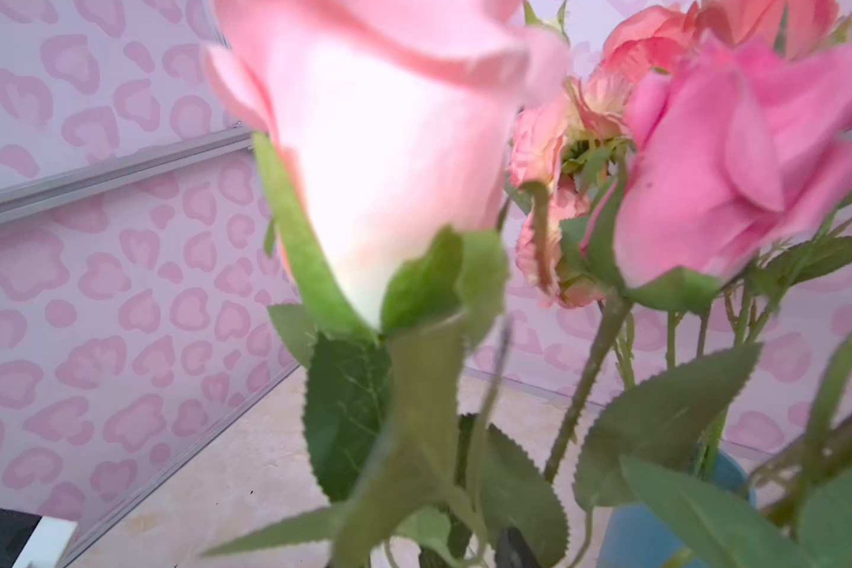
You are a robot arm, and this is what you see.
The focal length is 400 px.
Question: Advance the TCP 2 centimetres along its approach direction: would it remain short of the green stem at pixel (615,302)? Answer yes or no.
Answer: Yes

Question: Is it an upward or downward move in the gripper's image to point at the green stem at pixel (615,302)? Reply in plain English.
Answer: Up, toward the green stem at pixel (615,302).

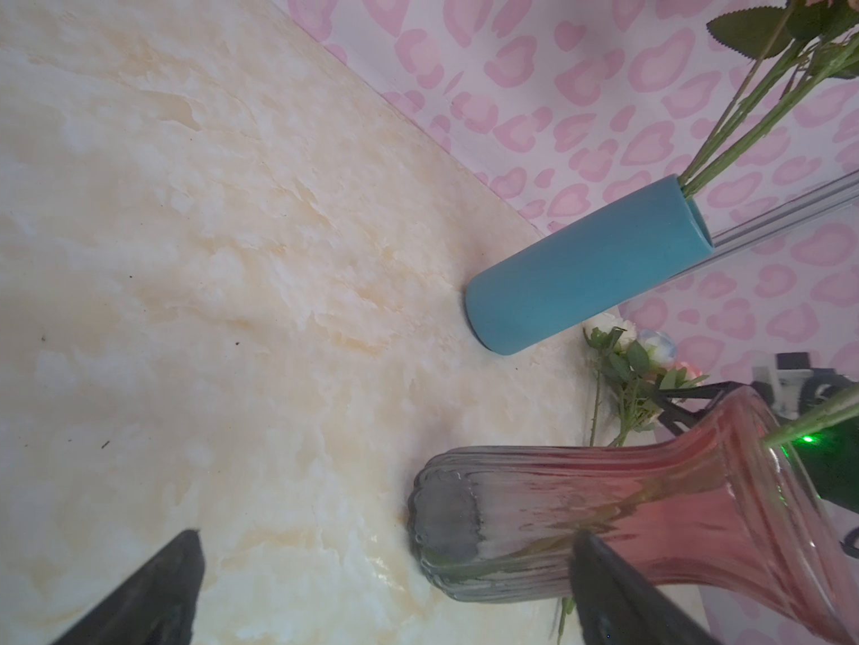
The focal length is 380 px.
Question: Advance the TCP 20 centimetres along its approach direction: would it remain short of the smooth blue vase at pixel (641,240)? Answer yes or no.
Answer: Yes

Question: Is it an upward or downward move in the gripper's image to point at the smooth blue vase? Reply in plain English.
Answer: Up, toward the smooth blue vase.

